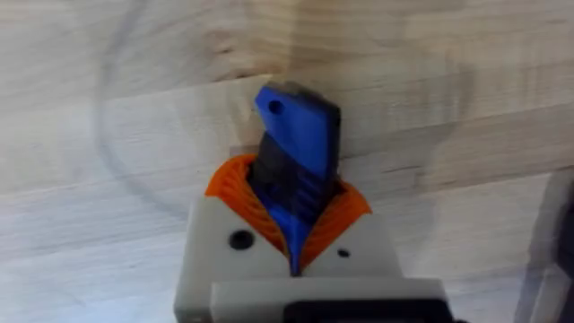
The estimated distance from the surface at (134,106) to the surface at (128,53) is 2.8 cm.
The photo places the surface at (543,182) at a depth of 21.8 cm.
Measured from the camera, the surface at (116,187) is 20.1 cm away.
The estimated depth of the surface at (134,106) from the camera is 18.3 cm.
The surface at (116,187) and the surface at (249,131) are 9.0 cm apart.
